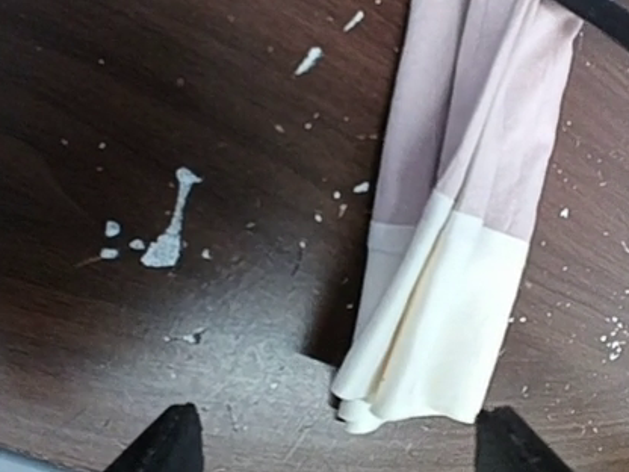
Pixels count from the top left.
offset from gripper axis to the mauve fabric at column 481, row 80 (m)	right 0.048 / up 0.044
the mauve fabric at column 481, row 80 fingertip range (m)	0.125
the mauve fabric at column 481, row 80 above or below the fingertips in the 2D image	above
